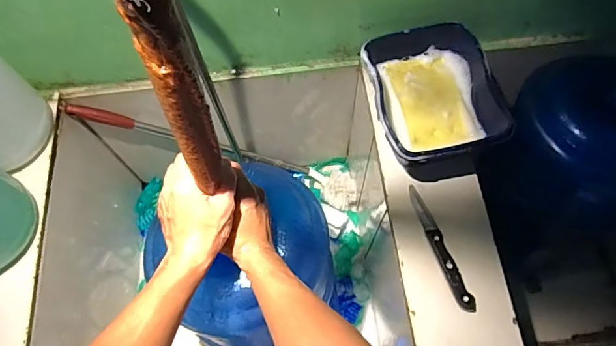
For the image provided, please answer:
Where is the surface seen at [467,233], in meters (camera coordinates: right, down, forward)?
(0.219, 0.083, 0.586)

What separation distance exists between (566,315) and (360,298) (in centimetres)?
42.3

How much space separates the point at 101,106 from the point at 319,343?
0.572 meters

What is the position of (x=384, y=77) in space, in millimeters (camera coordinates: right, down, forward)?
(115, -144, 653)

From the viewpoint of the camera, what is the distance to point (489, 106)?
1.951ft

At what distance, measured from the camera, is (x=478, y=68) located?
0.613m

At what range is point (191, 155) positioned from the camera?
39.0 cm

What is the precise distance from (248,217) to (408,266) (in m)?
0.229

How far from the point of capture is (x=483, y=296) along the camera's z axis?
1.810 feet

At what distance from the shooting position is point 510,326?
1.761 feet

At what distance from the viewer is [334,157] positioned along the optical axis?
1.009 metres

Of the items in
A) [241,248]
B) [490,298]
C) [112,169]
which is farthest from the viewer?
[112,169]

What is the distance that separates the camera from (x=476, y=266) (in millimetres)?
570

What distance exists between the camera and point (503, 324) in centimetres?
53.8

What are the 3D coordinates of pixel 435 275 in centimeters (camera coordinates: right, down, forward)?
(16.7, 13.5, 56.0)

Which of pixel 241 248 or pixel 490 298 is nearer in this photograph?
pixel 241 248

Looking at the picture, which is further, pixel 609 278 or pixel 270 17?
pixel 609 278

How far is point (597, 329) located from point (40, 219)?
102.2 cm

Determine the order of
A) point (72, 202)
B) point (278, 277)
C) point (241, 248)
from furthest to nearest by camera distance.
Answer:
point (72, 202), point (241, 248), point (278, 277)

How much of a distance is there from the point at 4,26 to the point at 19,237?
281 mm

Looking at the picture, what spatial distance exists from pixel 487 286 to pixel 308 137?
0.565 metres

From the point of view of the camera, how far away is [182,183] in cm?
44.6

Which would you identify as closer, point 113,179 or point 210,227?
point 210,227
